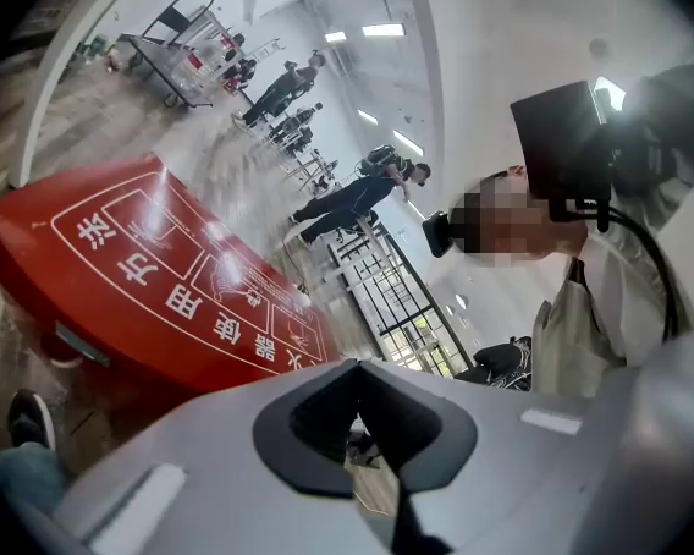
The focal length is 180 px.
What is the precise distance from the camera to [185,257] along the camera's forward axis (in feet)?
0.425

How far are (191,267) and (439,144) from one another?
2.838 metres

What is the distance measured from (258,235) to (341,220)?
951 mm

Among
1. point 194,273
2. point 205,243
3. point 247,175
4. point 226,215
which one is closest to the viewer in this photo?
point 194,273

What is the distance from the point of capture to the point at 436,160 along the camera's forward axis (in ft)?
7.333

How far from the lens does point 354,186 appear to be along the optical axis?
1824 mm

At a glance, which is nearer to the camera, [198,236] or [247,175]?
[198,236]

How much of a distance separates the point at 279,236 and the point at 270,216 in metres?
0.245

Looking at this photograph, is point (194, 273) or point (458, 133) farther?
point (458, 133)

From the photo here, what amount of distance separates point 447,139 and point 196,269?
2.733 m

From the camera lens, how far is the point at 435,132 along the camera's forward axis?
1820 mm

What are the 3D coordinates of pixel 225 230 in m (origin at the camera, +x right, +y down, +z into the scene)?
(-0.150, -0.057, 0.203)

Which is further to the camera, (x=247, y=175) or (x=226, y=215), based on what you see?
(x=247, y=175)

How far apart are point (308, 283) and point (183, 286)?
1601mm

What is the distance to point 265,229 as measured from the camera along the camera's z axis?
1479 mm

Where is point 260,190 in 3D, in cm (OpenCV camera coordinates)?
(-94.1, -94.2, 180.0)

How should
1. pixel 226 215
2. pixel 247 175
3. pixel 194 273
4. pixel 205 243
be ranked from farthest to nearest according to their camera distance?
1. pixel 247 175
2. pixel 226 215
3. pixel 205 243
4. pixel 194 273

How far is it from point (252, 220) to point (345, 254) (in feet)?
6.374

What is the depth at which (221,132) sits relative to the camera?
1.508 metres

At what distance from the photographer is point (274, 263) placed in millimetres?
1328

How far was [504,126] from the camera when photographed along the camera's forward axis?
166.0 centimetres

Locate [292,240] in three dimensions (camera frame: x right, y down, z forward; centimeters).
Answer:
(-58.1, -39.6, 191.4)

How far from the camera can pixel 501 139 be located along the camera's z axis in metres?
1.871
